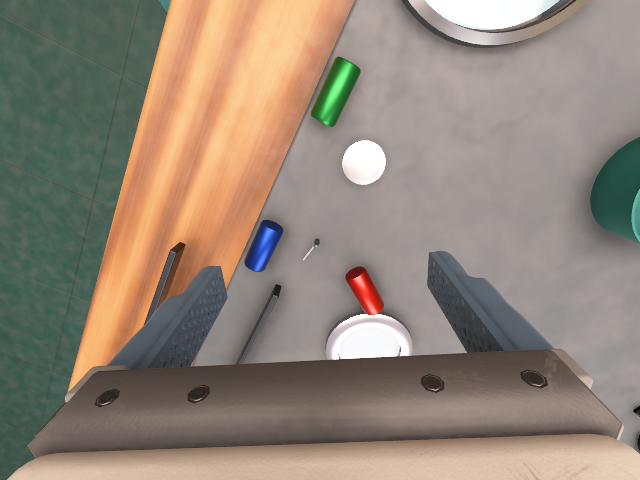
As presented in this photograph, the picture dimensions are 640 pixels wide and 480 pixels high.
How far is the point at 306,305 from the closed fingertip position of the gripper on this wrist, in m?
0.229

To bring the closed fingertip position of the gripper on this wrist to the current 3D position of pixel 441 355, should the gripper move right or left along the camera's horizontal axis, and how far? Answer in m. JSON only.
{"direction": "right", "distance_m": 0.026}

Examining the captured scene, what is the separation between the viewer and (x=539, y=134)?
0.306m

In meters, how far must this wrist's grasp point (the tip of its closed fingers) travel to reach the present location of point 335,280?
0.209

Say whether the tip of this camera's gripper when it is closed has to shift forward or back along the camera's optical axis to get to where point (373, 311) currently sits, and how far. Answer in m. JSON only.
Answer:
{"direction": "forward", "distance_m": 0.191}

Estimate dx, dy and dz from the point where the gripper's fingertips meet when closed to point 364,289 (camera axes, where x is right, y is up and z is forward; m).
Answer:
(0.047, -0.036, 0.181)

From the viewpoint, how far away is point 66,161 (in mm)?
1071

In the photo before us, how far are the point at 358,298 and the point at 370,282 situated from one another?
2.3 centimetres

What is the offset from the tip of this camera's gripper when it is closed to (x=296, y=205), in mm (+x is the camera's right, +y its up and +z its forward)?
(-28, 56, 174)

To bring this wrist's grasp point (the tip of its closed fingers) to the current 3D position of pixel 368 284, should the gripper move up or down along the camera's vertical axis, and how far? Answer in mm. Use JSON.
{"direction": "down", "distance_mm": 31}

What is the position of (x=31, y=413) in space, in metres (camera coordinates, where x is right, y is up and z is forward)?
(-1.414, -0.850, 1.517)

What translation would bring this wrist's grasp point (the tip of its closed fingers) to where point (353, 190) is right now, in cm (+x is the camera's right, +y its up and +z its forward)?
(3.3, 7.1, 16.7)

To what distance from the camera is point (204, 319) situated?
137 millimetres

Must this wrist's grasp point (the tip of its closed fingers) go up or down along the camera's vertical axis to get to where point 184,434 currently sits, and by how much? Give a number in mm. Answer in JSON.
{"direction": "down", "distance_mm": 18}

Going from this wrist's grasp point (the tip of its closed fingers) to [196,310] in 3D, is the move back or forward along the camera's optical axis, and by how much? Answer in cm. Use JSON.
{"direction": "back", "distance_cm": 3.3}

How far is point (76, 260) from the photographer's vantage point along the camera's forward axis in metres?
1.209

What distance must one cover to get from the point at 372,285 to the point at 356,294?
2.1 centimetres

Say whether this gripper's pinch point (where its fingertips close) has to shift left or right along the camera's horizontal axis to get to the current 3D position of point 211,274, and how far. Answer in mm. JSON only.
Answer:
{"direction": "left", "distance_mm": 56}

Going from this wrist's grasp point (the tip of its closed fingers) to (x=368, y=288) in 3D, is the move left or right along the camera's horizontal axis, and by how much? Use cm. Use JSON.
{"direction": "right", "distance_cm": 5.2}

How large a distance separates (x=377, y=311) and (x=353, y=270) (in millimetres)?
54
